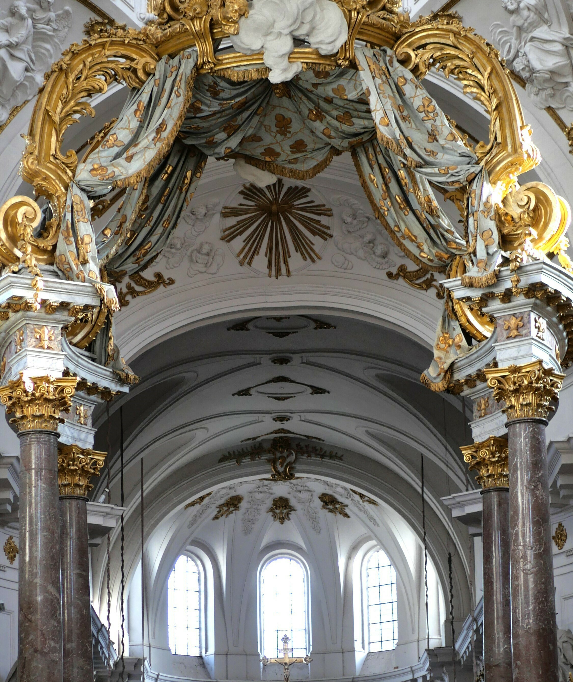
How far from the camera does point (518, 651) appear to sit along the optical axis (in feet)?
36.3

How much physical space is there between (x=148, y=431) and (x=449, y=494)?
5291mm

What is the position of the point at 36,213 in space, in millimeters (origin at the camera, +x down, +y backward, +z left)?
(-944, -11839, 1858)

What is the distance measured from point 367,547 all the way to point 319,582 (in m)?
1.27

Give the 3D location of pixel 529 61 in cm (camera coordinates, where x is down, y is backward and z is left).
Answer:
(-292, -1687, -255)

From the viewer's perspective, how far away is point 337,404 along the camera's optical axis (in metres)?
26.0

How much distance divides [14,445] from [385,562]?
50.8 feet

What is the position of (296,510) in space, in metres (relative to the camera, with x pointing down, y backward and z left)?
(3.43, -31.98, -0.20)

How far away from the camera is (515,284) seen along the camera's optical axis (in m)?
11.7

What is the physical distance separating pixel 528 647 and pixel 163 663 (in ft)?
66.9

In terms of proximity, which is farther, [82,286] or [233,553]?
[233,553]

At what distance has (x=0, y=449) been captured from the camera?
661 inches

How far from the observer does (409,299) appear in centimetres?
2009

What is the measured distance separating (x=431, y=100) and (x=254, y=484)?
19.5 metres

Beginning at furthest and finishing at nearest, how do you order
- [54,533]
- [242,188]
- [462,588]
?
[462,588], [242,188], [54,533]

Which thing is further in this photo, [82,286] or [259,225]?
[259,225]

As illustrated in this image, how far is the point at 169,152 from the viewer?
1266cm

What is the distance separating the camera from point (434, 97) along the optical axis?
17.4 m

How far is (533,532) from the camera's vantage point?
37.0 feet

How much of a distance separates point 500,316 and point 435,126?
5.06ft

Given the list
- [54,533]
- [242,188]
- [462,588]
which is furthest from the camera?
[462,588]

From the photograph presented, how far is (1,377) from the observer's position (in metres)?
12.3

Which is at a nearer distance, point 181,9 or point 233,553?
point 181,9
